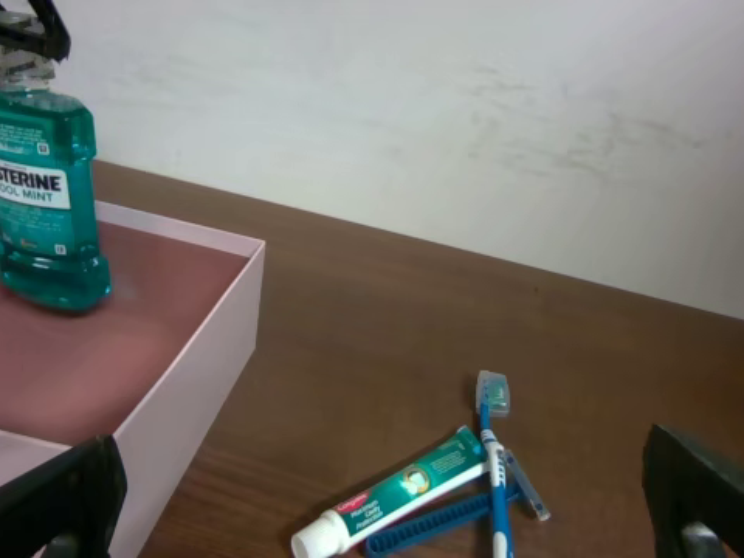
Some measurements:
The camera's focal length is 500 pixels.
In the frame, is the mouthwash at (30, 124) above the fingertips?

Yes.

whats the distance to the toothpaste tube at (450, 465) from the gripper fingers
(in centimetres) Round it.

About 23 cm.

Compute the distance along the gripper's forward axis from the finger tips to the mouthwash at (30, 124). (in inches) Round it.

Something like 8 in.

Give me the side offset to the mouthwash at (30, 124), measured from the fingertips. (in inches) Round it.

From here, 7 in to the left.

